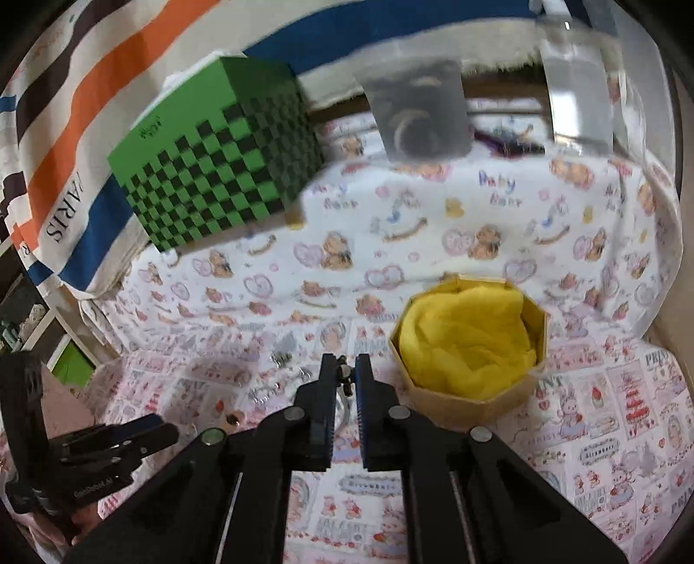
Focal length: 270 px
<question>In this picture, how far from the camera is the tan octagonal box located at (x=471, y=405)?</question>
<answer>0.140 metres</answer>
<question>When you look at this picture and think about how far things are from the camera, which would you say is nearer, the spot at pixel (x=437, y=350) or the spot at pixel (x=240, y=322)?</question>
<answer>The spot at pixel (x=437, y=350)</answer>
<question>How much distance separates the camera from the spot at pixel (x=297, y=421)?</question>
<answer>0.076 metres</answer>
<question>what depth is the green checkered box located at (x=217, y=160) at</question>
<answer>0.163 metres</answer>
